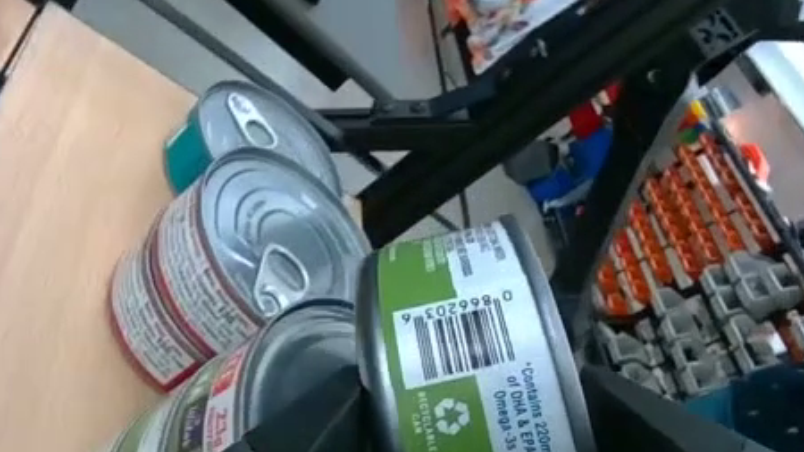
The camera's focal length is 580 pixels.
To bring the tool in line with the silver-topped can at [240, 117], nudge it left.
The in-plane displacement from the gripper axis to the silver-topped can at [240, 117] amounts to 3.7 in to the left and 1.7 in up.
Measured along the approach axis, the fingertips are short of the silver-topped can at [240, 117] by 7.4 in.
